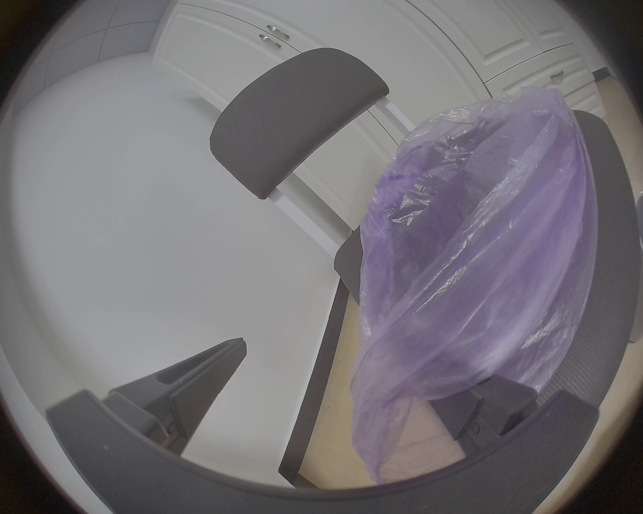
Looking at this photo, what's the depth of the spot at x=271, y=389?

50.3 centimeters

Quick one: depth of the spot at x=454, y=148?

17.0 centimeters

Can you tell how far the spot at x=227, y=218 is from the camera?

67.7 centimeters

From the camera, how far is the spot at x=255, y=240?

72.5 centimeters

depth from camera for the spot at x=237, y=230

68.7 centimeters

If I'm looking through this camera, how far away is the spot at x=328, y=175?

69.7 centimeters

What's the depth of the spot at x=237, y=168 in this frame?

27.4 centimeters

